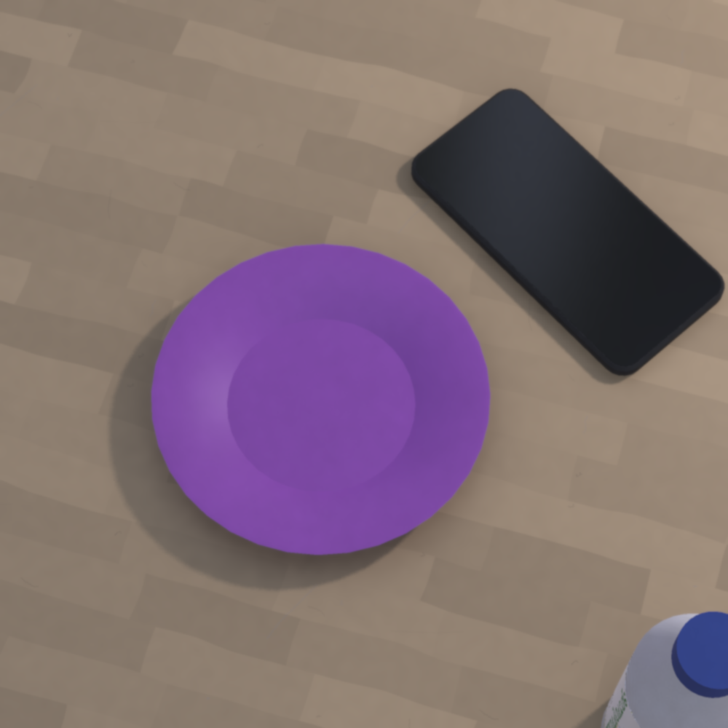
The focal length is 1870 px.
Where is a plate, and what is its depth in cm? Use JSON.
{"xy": [320, 399], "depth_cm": 88.8}
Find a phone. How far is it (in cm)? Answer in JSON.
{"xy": [568, 231], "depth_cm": 92.2}
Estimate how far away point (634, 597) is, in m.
0.85
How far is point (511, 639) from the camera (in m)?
0.84
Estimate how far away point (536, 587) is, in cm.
85.4
